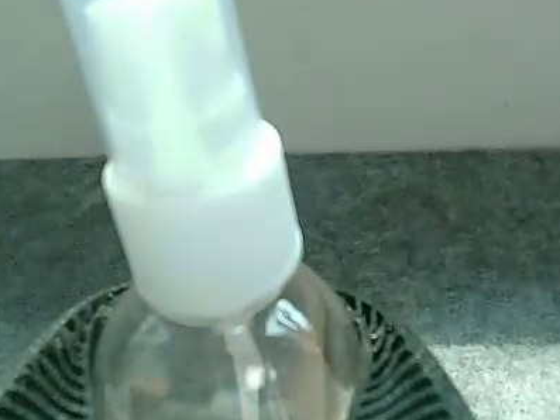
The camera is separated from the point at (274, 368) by 10 centimeters.
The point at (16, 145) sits 32 centimeters from the camera.
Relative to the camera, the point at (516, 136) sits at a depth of 31 centimeters.
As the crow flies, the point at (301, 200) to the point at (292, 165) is 3 centimeters.
